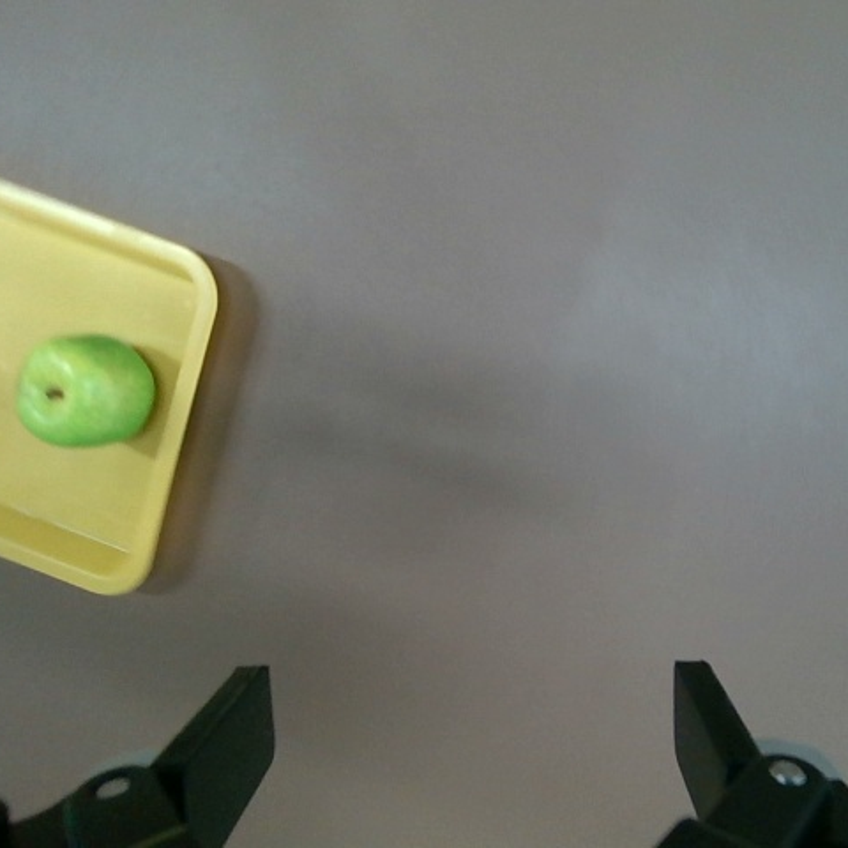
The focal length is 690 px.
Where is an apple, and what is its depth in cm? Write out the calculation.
Position in the image: (87, 389)
Endpoints: (86, 334), (86, 446)
Apparent size = 446 − 334 = 112 px
Actual size ≈ 7.5 cm
Distance from the camera = focal length × actual size / apparent size = 690 × 7.5 / 112 = 46.2 cm
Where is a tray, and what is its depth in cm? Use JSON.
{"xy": [20, 281], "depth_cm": 50.6}
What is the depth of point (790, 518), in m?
0.468
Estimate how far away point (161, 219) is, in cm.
49.3
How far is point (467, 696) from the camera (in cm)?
51.1
